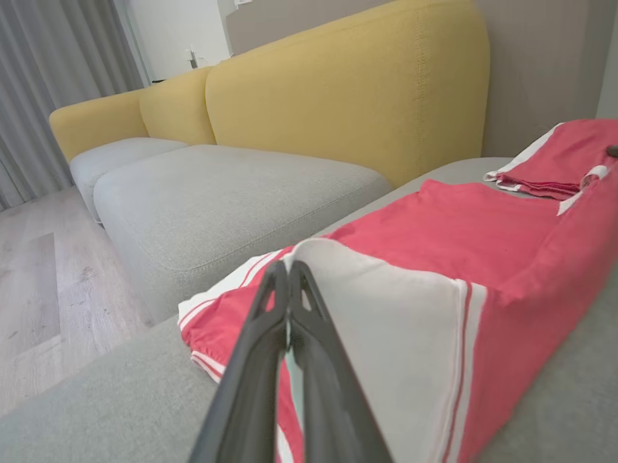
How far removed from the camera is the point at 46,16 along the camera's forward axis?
7.960 ft

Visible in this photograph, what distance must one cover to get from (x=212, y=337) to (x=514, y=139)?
0.89m

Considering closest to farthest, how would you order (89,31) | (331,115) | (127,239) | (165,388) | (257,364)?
1. (257,364)
2. (165,388)
3. (127,239)
4. (331,115)
5. (89,31)

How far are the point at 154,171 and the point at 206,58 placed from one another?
121.1 centimetres

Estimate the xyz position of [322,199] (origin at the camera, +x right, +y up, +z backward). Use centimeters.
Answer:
(2.5, 6.3, -62.8)

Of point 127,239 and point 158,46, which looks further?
point 158,46

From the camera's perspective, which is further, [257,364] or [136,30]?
[136,30]

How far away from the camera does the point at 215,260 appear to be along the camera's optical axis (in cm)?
49.9

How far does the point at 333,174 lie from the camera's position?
70.6 cm

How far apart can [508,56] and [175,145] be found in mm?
1371

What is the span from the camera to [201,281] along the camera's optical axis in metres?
0.48

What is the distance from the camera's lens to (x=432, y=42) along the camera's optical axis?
0.65m

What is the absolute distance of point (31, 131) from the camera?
100.13 inches

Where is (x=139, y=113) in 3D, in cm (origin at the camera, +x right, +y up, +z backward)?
(-126.4, 88.5, -227.3)

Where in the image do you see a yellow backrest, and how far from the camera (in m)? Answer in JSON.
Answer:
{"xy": [351, 83], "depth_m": 0.773}

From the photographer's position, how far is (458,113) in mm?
748

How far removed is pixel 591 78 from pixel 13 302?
1.96 metres

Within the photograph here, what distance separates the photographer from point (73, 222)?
1.83m
